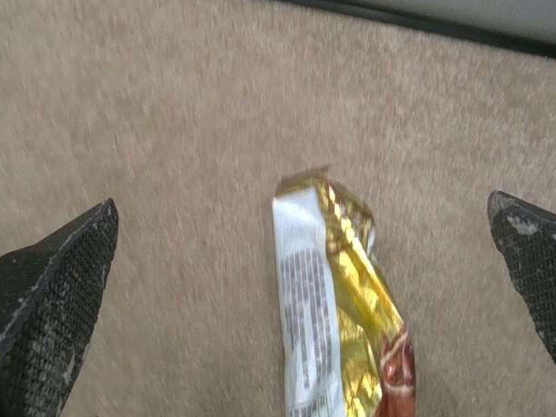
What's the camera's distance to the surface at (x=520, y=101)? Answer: about 41.6 centimetres
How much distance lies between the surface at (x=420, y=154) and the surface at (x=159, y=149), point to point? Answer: about 19.8 centimetres
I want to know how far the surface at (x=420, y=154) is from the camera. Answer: about 34.5 centimetres
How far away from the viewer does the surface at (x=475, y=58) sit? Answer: about 43.9 centimetres
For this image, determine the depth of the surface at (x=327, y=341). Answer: about 21.8 centimetres
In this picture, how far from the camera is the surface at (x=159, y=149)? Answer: about 29.2 centimetres
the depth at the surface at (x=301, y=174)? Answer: about 30.6 centimetres
